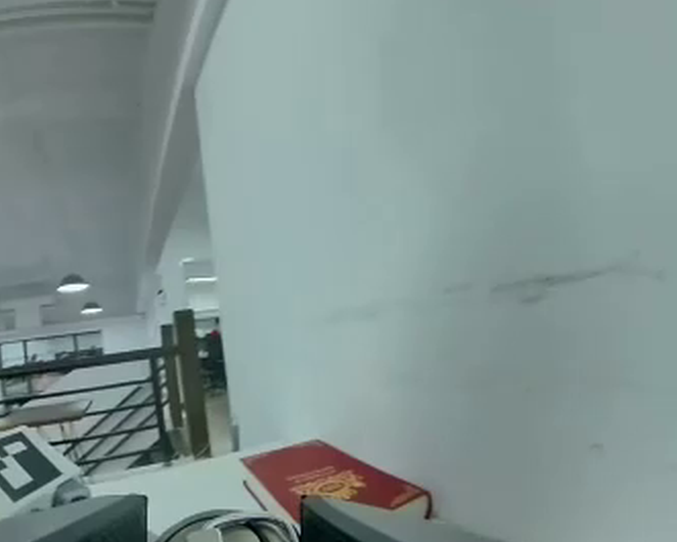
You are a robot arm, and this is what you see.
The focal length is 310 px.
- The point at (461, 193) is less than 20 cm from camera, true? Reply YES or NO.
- NO
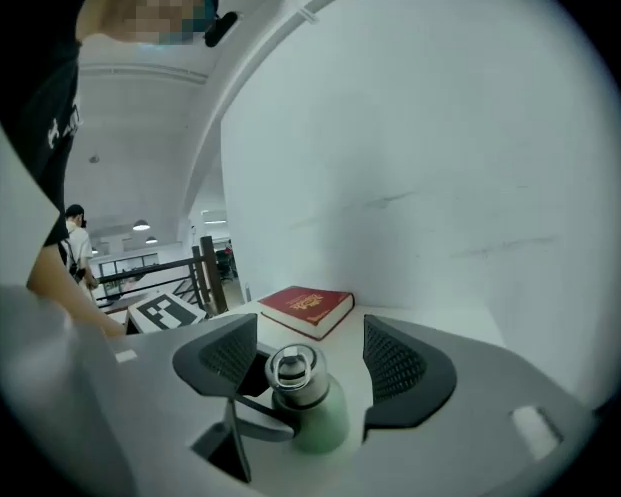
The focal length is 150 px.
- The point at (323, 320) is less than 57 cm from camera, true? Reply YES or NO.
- YES
